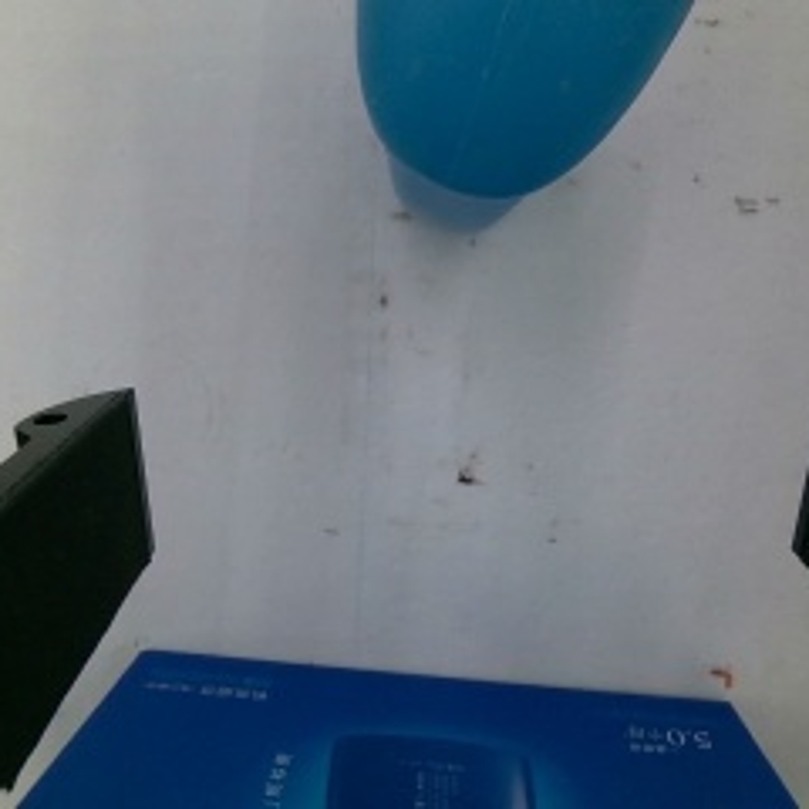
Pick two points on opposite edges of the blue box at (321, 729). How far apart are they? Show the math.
Actual span ≈ 24.1 cm
Endpoints: (82, 729), (743, 729)
Apparent span = 743 - 82 = 661 px
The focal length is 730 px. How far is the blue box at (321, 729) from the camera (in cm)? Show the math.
Distance = focal length × actual span / apparent span = 730 × 24.1 / 661 = 26.6 cm
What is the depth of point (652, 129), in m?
0.261
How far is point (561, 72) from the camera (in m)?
0.107
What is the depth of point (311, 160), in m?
0.266
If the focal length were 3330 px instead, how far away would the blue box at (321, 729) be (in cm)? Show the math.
Distance = focal length × actual span / apparent span = 3330 × 24.1 / 661 = 121.4 cm
